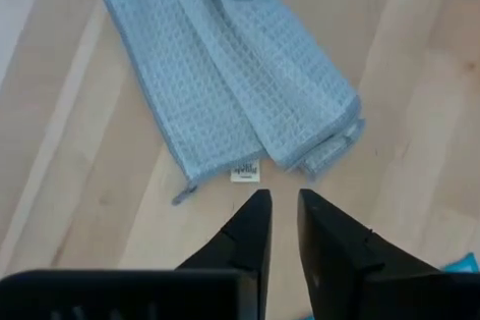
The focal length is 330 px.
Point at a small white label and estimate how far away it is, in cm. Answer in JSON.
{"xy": [245, 172], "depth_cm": 27.9}
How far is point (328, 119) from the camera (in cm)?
26.8
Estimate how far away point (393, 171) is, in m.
0.285
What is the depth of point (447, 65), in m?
0.291
